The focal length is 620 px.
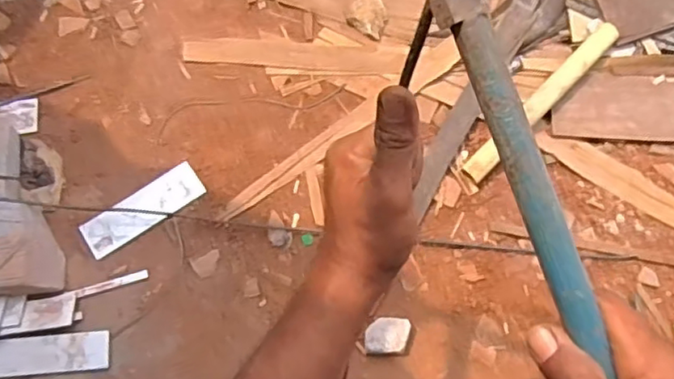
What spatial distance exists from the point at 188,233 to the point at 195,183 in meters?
0.129

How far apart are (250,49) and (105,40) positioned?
0.386 metres

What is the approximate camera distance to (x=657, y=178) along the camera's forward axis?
5.088 feet

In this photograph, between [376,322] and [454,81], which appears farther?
[454,81]

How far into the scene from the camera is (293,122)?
155.6 centimetres

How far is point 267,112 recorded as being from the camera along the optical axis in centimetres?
156.2

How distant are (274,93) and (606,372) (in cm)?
133.4

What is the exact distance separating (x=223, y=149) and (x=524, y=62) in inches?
31.81

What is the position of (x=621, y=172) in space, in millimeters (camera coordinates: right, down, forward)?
(705, -42, 1548)

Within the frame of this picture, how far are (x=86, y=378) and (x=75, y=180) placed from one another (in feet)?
1.531

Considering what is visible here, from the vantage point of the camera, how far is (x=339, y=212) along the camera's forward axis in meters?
0.402

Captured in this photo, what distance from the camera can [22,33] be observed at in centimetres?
164.7

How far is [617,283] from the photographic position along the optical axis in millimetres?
1435

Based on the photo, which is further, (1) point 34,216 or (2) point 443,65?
(2) point 443,65

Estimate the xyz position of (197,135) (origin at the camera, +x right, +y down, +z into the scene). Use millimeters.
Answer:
(-344, -134, 1528)

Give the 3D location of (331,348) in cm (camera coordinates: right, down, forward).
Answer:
(-0.3, 9.8, 38.2)

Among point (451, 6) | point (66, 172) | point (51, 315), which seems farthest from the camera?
point (66, 172)

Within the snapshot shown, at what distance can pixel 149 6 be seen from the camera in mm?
1680

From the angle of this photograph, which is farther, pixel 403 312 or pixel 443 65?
pixel 443 65

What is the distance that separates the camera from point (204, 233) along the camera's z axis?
4.685 ft

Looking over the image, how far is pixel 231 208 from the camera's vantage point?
4.766ft

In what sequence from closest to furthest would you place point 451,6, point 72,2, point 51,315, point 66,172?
point 451,6 → point 51,315 → point 66,172 → point 72,2

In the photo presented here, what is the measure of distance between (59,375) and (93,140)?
563 mm
